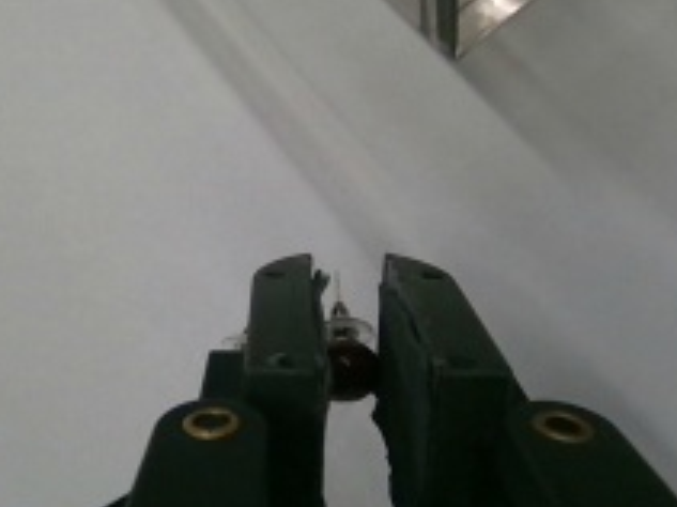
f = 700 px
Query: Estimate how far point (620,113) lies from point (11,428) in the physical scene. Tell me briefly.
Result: Taking depth into account, point (11,428) and point (620,113) are 0.144 m apart.
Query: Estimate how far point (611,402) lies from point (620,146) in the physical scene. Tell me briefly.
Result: Taking depth into account, point (620,146) and point (611,402) are 0.052 m apart.
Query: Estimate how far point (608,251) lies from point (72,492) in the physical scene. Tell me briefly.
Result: Taking depth into account, point (72,492) and point (608,251) are 0.117 m apart.
